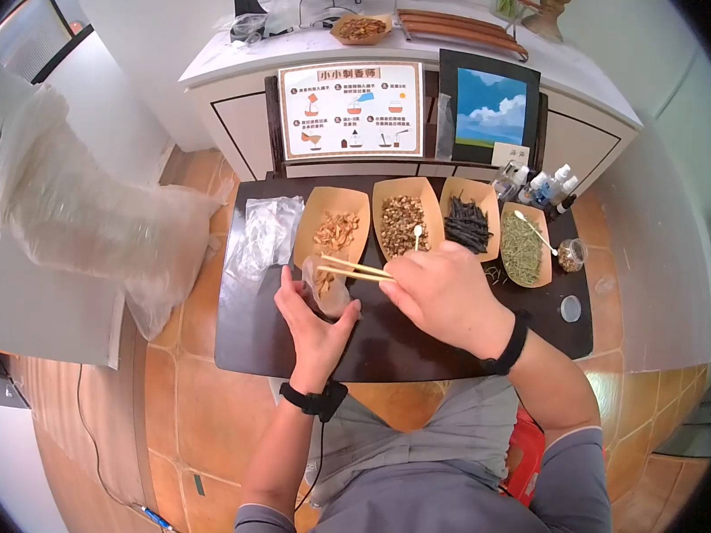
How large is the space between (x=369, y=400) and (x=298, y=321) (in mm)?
761

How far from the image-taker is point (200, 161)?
127.6cm

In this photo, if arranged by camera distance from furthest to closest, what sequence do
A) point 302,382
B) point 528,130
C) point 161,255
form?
point 161,255
point 528,130
point 302,382

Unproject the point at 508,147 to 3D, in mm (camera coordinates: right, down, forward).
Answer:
(339, -258, 492)

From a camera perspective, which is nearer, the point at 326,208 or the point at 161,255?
the point at 326,208

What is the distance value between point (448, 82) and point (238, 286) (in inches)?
22.14

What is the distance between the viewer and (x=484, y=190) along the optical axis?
0.488 metres

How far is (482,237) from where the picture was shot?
0.466 metres

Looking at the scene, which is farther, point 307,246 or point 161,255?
point 161,255

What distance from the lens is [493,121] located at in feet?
1.527

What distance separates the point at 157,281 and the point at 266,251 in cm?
73.6

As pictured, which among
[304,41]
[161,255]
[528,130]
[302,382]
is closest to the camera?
[302,382]

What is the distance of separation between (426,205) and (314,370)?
34.3 centimetres

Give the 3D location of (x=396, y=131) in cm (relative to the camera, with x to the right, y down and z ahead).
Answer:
(8.6, -27.7, 50.8)

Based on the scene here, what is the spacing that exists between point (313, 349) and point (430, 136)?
46.6 cm

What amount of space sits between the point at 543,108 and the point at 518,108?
0.077m

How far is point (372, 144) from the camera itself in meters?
0.527

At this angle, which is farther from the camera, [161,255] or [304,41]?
[161,255]

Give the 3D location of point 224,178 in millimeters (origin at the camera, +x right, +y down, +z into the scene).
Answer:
(-659, -446, 1215)

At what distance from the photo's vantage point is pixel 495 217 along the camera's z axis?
1.538ft

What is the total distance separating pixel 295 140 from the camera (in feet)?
1.697

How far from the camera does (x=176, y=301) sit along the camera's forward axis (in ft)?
3.351

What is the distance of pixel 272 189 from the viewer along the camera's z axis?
3.149 feet
